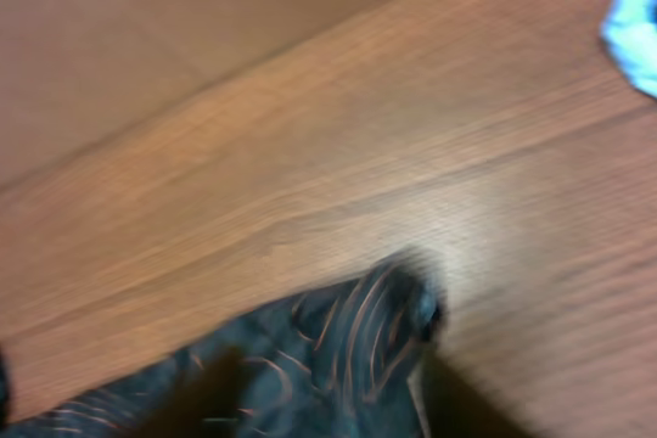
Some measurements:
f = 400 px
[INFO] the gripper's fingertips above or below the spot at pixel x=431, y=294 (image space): below
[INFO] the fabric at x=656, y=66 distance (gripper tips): 30.5 centimetres
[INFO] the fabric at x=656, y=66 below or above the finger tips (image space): above
